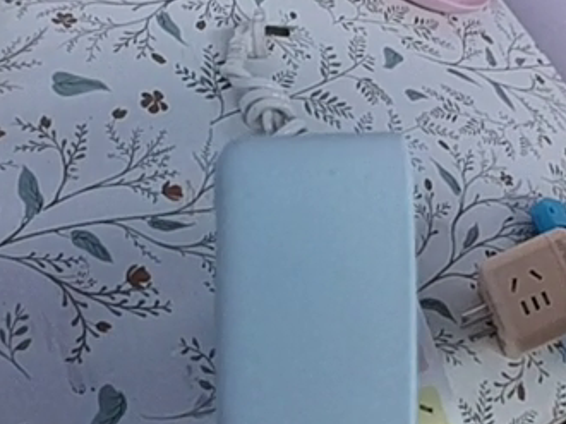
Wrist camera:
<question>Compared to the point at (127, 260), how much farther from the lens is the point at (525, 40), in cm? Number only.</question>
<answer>34.8</answer>
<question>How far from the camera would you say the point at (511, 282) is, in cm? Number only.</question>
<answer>30.2</answer>
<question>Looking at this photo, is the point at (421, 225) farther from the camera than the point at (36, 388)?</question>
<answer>yes</answer>
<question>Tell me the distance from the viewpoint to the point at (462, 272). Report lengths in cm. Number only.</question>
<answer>36.0</answer>
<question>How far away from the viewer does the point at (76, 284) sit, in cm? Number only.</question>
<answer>24.9</answer>
